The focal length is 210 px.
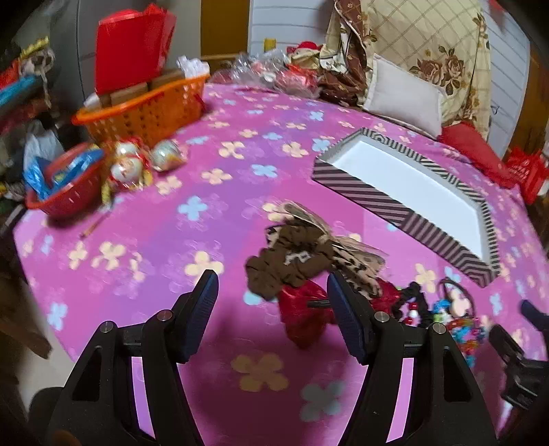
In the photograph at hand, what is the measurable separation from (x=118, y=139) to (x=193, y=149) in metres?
0.142

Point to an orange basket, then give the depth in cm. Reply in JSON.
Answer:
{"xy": [144, 110], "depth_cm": 28.4}

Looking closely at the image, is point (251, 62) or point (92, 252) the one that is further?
point (251, 62)

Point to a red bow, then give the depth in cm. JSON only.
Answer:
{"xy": [302, 316], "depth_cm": 15.5}

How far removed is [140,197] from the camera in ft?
0.850

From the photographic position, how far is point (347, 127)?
19.04 inches

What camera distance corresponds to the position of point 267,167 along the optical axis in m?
0.318

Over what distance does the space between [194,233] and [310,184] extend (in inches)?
6.75

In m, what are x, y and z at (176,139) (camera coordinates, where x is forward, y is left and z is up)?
(0.386, 0.199, 0.179)

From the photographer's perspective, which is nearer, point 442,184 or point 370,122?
point 442,184

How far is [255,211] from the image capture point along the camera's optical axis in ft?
0.832

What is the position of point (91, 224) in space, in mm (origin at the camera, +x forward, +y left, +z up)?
(218, 253, 0)

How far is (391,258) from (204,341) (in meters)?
0.213

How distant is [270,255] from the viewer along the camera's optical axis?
0.609 feet

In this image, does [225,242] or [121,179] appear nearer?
[225,242]

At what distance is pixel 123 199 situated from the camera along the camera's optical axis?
255mm

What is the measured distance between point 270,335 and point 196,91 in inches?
19.38

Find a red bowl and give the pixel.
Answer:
[65, 192]

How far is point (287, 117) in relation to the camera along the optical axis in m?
0.489

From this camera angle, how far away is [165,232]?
22.2 centimetres
